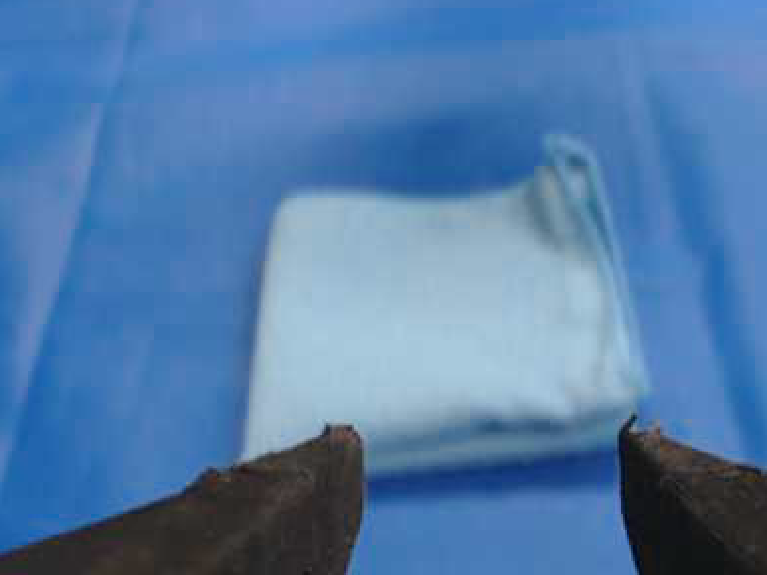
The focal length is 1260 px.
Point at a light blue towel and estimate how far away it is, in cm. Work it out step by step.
Location: (459, 328)
Edge pixels: (255, 348), (625, 283)
Span in the image = √((625 - 255)² + (348 - 283)²) = 376 px
True span ≈ 15.1 cm
Distance from the camera = focal length × true span / span in the image = 1260 × 15.1 / 376 = 50.6 cm
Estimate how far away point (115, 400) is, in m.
0.50
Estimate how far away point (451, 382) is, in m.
0.48
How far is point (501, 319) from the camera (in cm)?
50.1
